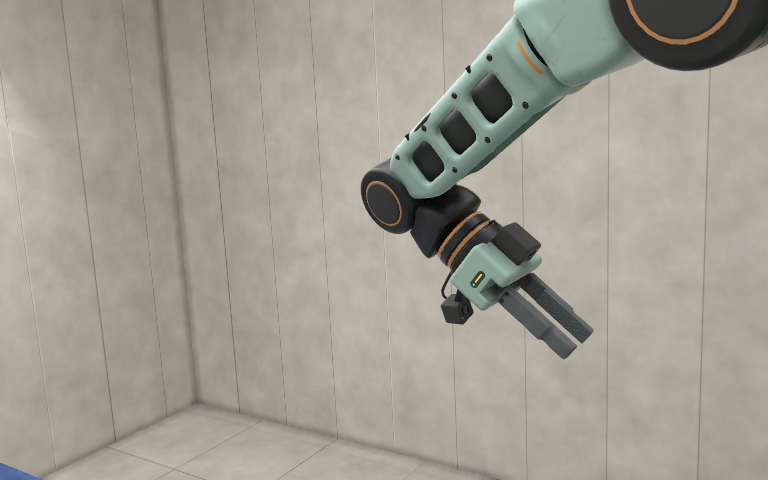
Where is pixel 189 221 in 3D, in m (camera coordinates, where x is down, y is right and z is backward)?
(-0.090, -0.950, -3.517)

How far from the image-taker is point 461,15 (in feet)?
8.409

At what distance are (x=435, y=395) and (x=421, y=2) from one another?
1.525 meters

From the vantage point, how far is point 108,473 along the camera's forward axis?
3.023 m

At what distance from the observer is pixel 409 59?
106.56 inches

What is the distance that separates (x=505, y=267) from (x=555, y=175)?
189.6 centimetres

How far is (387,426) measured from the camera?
307.4 centimetres

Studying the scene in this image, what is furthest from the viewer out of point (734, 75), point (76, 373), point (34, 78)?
point (76, 373)

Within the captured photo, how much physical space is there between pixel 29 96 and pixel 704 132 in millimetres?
2500

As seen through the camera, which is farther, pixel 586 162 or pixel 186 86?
pixel 186 86

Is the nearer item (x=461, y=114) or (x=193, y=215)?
(x=461, y=114)

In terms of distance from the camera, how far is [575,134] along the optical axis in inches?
95.18

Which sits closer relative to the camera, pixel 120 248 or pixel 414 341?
pixel 414 341

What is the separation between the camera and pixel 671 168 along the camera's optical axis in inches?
89.45

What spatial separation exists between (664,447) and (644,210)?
81.2 cm

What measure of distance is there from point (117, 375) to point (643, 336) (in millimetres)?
2291

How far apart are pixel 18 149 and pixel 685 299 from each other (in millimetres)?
2535

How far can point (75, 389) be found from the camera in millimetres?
3123

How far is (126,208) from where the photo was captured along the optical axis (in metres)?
3.292

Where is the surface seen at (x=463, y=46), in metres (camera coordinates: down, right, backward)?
(-0.693, 0.285, -2.580)

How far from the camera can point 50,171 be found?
116.92 inches

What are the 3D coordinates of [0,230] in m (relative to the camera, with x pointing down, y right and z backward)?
(-0.037, -1.495, -2.808)

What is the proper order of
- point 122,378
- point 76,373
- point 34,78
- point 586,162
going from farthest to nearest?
point 122,378 → point 76,373 → point 34,78 → point 586,162
